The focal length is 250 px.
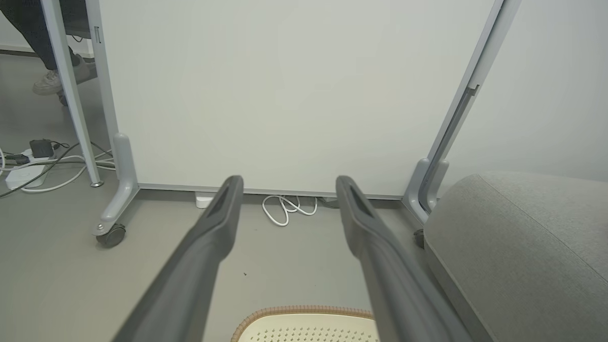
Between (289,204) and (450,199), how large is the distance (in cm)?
50.9

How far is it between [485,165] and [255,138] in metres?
0.837

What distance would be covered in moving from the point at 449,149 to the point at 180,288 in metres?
0.962

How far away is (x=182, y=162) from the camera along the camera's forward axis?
73.9 cm

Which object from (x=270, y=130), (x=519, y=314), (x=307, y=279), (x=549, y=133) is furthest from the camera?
(x=549, y=133)

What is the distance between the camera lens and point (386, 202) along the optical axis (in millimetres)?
1024

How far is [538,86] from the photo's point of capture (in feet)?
2.486

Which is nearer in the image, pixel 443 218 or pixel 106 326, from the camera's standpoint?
pixel 106 326

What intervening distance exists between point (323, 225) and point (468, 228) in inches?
16.53

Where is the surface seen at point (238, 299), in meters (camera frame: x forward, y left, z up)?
(0.576, 0.153, -0.300)

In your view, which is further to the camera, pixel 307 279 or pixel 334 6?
pixel 307 279

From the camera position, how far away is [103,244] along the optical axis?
24.47 inches

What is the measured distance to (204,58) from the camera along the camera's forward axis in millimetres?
600

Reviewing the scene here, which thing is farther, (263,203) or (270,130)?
(263,203)

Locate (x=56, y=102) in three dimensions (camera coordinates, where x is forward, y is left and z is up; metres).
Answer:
(1.355, 1.464, 0.406)

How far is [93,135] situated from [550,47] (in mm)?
1806

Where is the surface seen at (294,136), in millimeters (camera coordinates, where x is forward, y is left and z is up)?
(744, 29, 105)

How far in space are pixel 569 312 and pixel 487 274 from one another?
142 millimetres

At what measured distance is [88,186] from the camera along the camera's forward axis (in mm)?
814

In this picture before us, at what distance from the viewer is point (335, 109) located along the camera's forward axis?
71.8 centimetres

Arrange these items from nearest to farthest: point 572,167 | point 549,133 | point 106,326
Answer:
1. point 106,326
2. point 549,133
3. point 572,167

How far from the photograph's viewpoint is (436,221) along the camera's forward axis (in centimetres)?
65.6

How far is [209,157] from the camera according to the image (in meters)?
0.742
